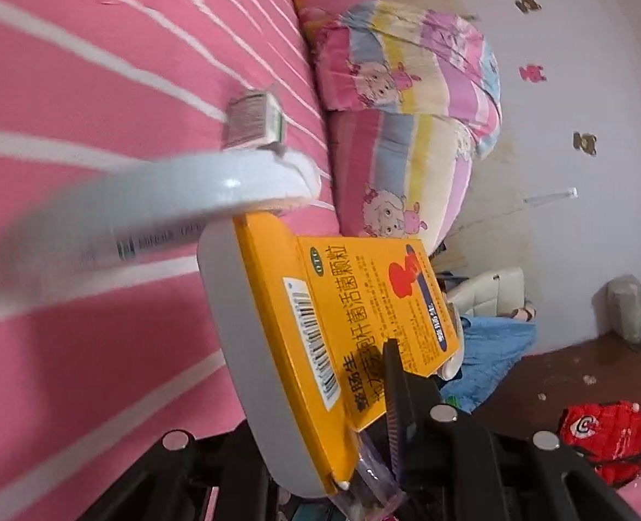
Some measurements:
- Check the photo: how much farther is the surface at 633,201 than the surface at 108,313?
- 48.8 inches.
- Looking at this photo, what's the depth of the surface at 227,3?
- 12.2 inches.
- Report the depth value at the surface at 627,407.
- 32.2 inches.
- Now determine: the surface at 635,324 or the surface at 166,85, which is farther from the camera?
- The surface at 635,324.
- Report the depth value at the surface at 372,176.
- 24.8 inches.
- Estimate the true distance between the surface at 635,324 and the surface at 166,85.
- 88.7 inches.
